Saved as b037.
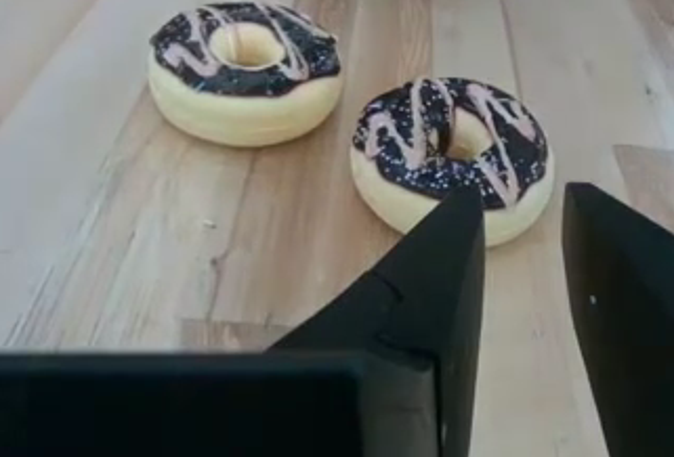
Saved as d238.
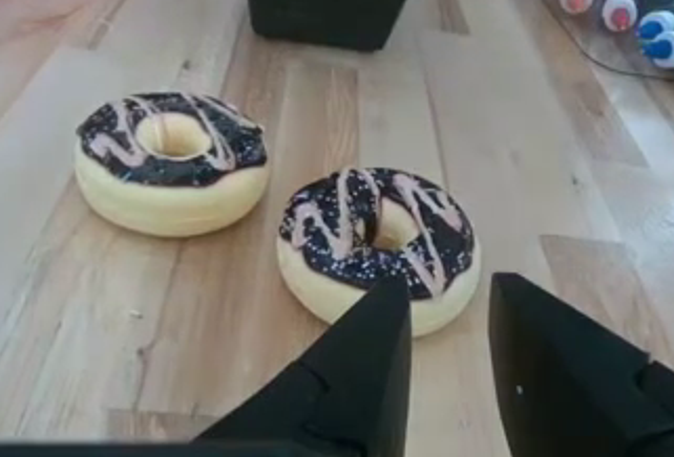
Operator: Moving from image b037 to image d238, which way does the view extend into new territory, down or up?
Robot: up
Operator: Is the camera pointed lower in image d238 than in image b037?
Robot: no
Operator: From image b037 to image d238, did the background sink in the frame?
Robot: yes
